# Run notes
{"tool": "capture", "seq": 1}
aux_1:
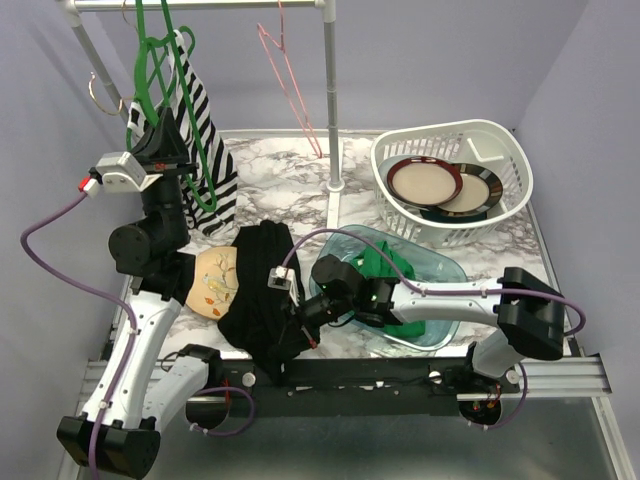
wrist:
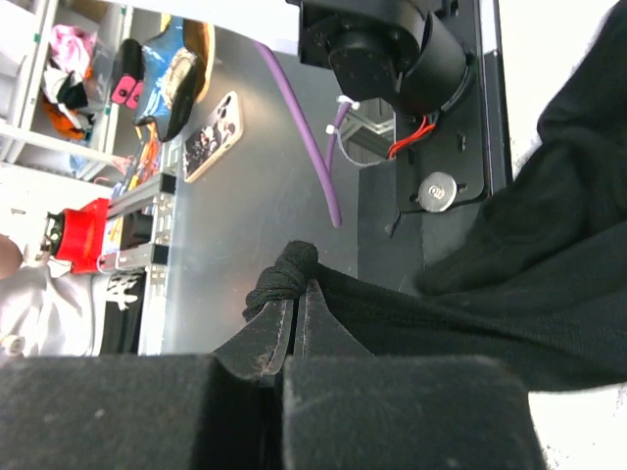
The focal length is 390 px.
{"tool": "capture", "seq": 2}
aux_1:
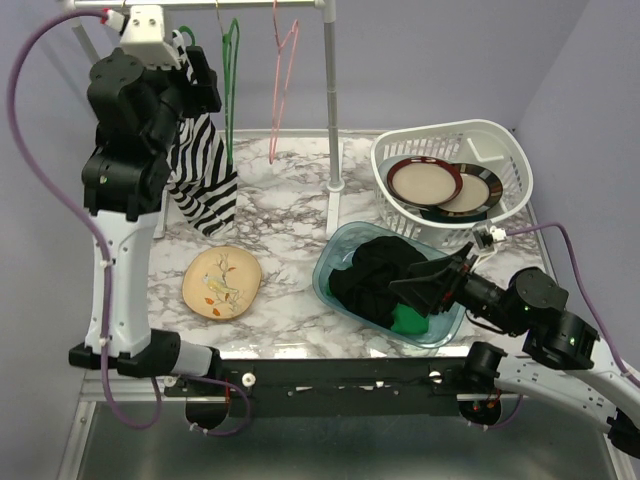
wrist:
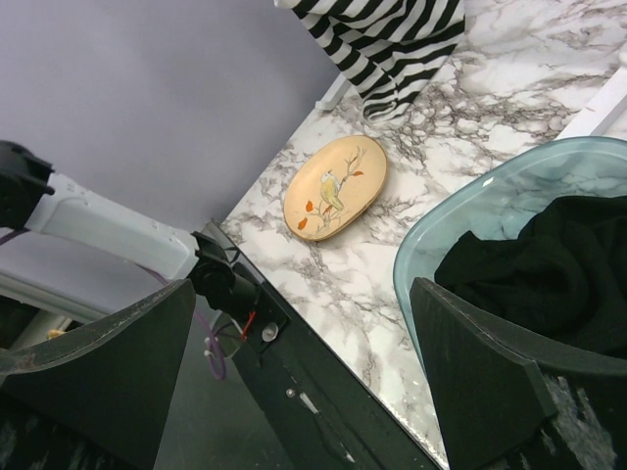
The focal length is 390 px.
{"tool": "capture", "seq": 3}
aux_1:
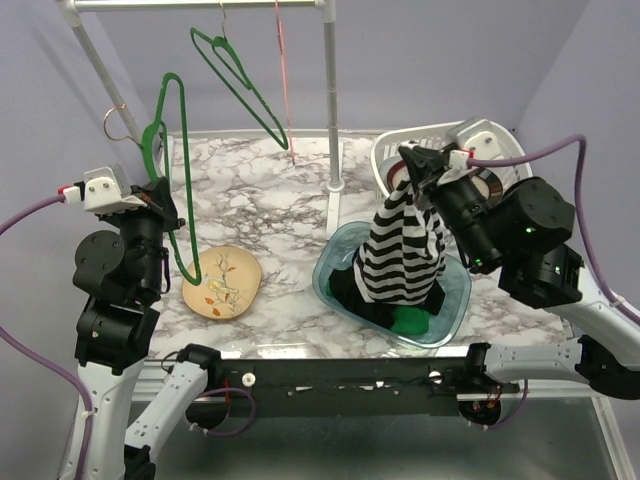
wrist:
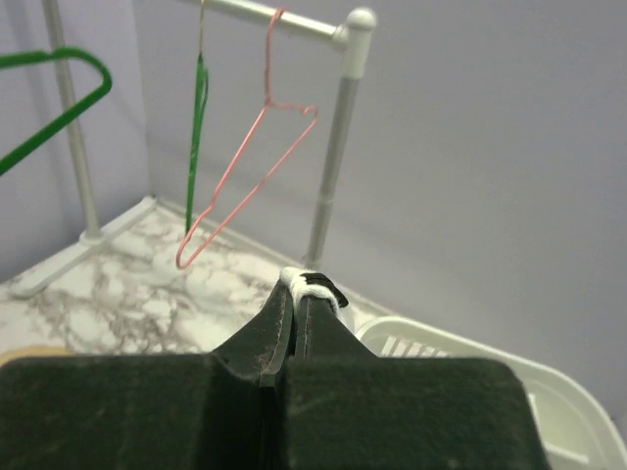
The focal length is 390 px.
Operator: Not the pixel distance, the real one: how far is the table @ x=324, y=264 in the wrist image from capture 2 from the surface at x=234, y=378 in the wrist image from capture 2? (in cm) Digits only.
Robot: 22.0
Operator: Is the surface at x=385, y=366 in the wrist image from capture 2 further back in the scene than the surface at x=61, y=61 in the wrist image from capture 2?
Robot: no
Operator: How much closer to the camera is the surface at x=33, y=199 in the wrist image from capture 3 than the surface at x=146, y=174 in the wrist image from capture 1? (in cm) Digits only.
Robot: 62.2
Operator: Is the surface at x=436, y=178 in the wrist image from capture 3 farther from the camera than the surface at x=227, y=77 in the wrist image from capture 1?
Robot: yes
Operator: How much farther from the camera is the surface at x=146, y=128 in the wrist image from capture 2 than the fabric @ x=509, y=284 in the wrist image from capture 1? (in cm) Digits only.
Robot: 49.0
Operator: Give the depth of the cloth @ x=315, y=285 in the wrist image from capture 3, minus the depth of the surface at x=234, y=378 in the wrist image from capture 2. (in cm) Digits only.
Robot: -45.0
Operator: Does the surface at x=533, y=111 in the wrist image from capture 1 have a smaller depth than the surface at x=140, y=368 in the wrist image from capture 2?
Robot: no
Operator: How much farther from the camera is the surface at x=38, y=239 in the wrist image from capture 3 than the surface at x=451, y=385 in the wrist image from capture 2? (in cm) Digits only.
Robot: 68.7
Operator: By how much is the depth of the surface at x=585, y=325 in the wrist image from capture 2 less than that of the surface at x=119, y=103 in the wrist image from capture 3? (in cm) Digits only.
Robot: 59.4
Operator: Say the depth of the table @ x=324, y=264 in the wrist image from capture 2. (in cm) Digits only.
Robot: 58.8
